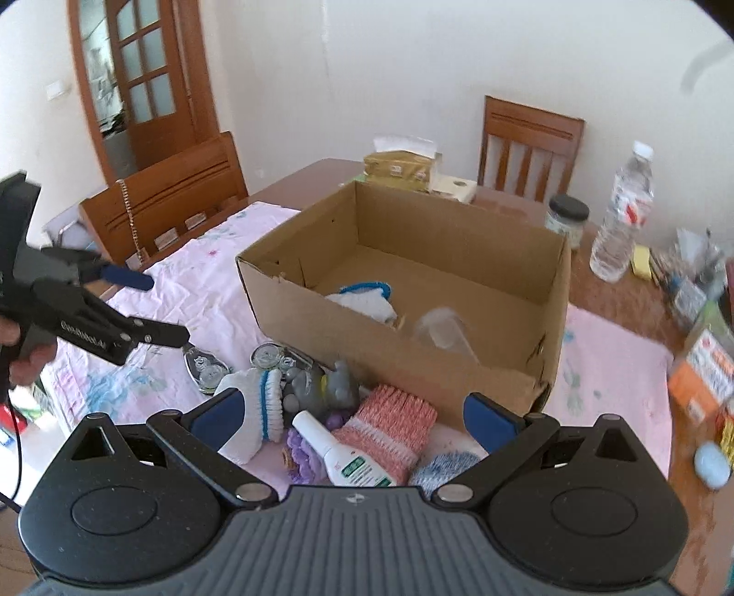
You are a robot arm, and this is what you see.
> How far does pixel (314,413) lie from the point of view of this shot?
11.0 in
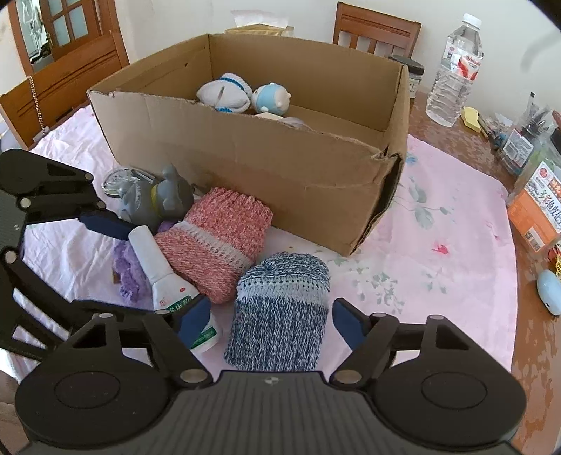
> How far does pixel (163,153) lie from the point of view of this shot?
8.0 in
